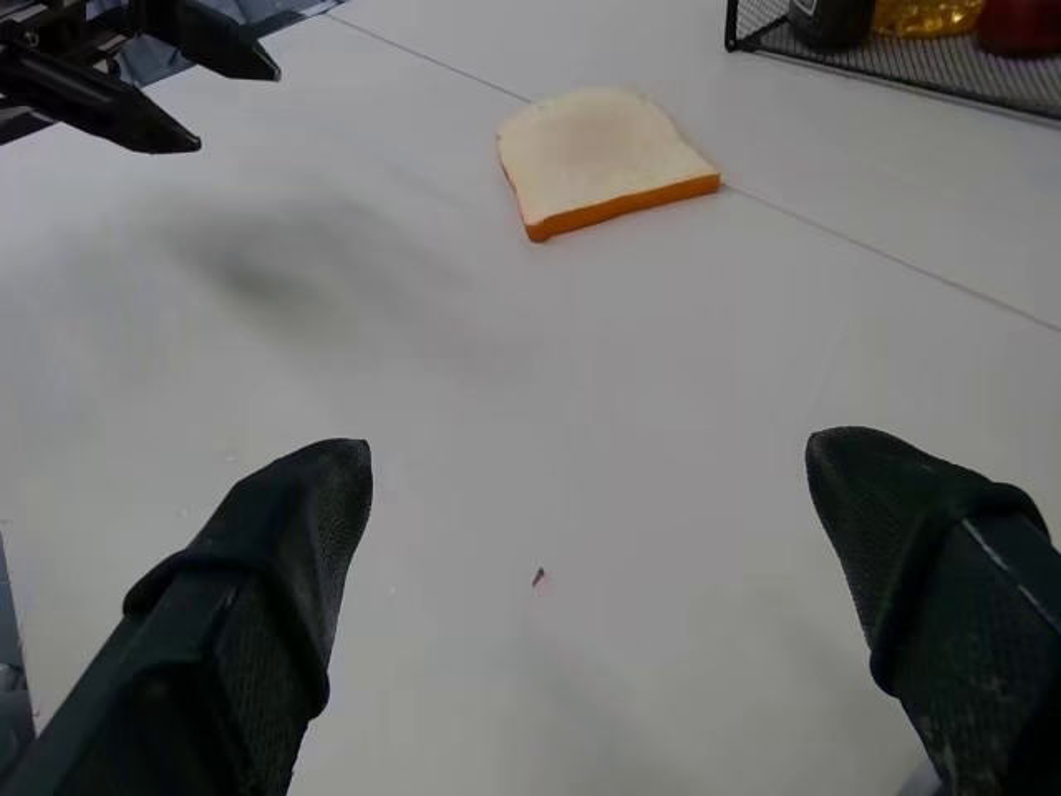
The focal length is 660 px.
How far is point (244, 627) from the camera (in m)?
0.06
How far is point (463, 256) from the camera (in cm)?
35.3
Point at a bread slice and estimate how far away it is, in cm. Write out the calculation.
Position in the image: (591, 156)
Edge pixels: (510, 180), (677, 131)
Apparent size = sqrt((677 - 510)**2 + (180 - 131)**2) = 174 px
True size ~ 10.8 cm
Depth = focal length * true size / apparent size = 660 * 10.8 / 174 = 41.0 cm
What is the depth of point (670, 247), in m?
0.33
